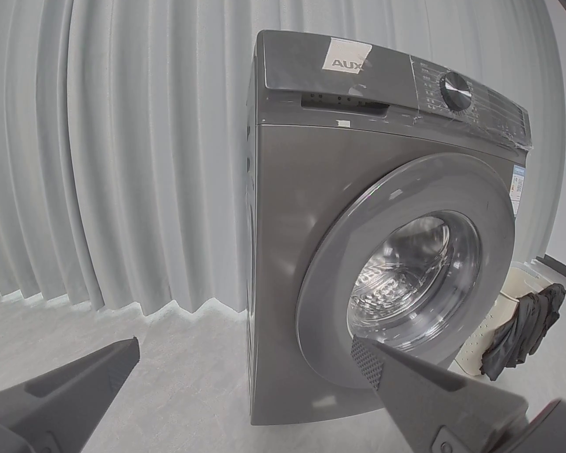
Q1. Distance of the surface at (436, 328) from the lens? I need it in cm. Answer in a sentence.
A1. The depth at the surface at (436, 328) is 44.5 cm.

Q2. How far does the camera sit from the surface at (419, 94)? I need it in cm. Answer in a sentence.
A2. The picture puts the surface at (419, 94) at a depth of 27.5 cm.

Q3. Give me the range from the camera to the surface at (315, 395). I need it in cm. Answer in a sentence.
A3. The camera sees the surface at (315, 395) at a depth of 46.5 cm.

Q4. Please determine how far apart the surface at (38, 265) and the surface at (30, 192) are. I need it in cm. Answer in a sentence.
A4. A string stretched from the surface at (38, 265) to the surface at (30, 192) would measure 35.0 cm.

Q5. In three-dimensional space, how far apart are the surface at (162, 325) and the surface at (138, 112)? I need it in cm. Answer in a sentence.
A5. A string stretched from the surface at (162, 325) to the surface at (138, 112) would measure 83.9 cm.

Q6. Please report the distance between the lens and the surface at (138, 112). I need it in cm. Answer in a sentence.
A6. The z-distance from the camera to the surface at (138, 112) is 64.3 cm.

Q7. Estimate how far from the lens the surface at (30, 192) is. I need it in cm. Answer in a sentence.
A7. Measured from the camera, the surface at (30, 192) is 58.4 cm away.

